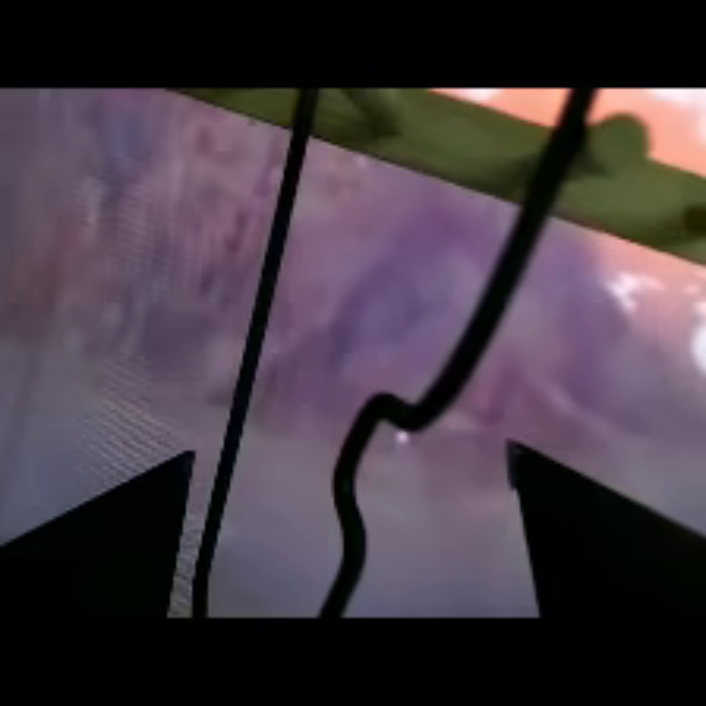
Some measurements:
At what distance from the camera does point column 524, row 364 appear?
199mm
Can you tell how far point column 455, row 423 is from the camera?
205mm
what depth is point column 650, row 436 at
196mm
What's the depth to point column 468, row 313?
199mm
